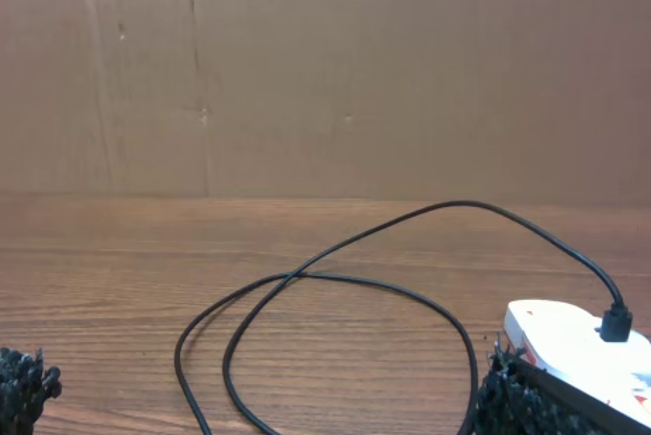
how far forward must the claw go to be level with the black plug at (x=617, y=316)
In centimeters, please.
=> About 15.2 centimeters.
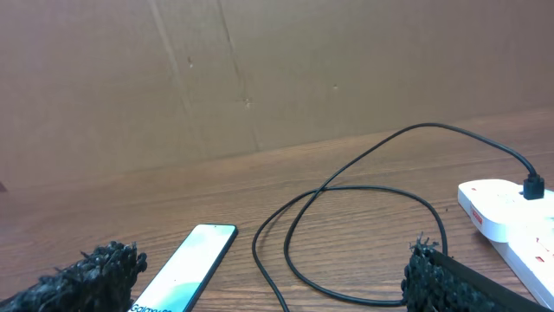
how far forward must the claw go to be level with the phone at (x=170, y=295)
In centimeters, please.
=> About 15.7 centimeters.
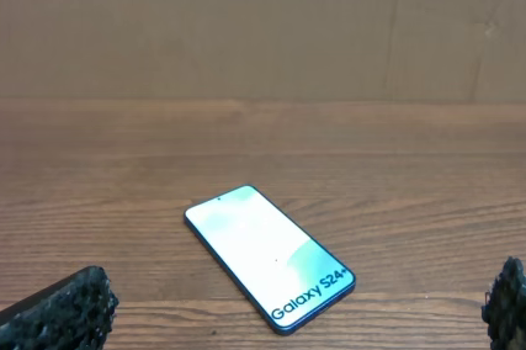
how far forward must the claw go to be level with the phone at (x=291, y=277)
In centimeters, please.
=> About 15.9 centimeters.
